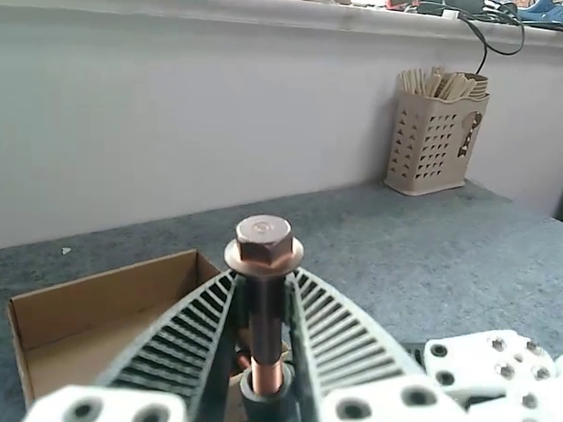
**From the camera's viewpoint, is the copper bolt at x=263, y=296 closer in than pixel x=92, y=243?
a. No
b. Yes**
b

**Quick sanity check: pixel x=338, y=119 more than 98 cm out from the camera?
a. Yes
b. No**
b

